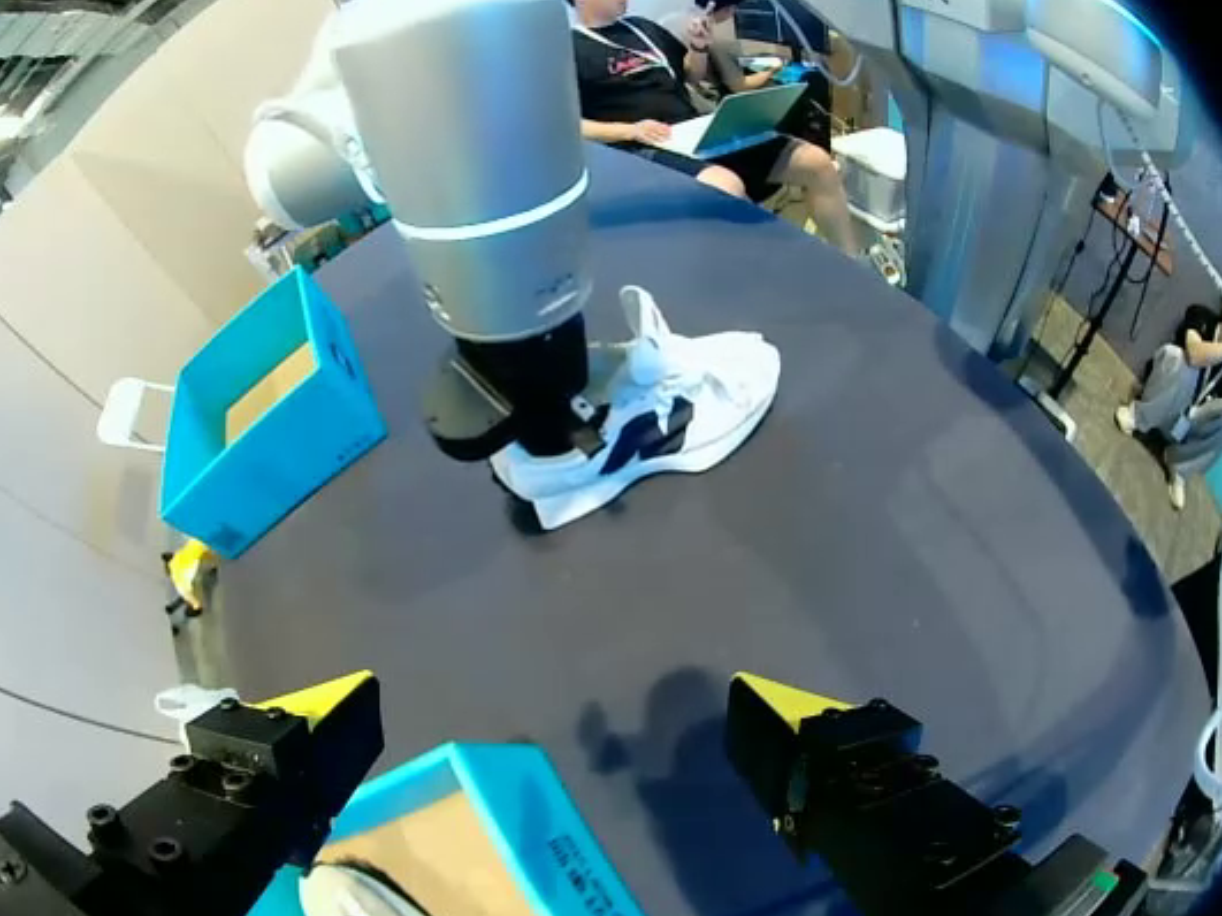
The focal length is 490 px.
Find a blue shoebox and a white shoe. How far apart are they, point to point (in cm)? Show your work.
Blue shoebox: pixel (277, 415), depth ~ 47.7 cm
White shoe: pixel (686, 399), depth ~ 40.5 cm
Gap in the image plane ~ 42.6 cm
Depth gap = 47.7 - 40.5 = 7.2 cm
Straight-line distance = sqrt(gap in the image plane**2 + depth gap**2) = sqrt(42.6**2 + 7.2**2) = 43.2 cm
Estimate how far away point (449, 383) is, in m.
0.32
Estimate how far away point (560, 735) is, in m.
0.37
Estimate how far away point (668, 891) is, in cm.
27.8
